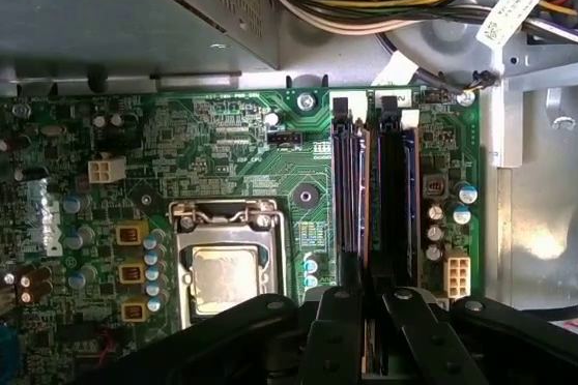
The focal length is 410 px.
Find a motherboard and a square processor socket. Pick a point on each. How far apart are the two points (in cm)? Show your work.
Motherboard: pixel (157, 209), depth ≈ 19.1 cm
Square processor socket: pixel (226, 271), depth ≈ 18.9 cm
Gap across the image ≈ 4.3 cm
Depth gap = 19.1 - 18.9 = 0.2 cm
Straight-line distance = √(gap across the image² + depth gap²) = √(4.3² + 0.2²) = 4.3 cm
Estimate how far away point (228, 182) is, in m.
0.190
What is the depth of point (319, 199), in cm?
18.9
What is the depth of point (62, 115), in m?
0.189
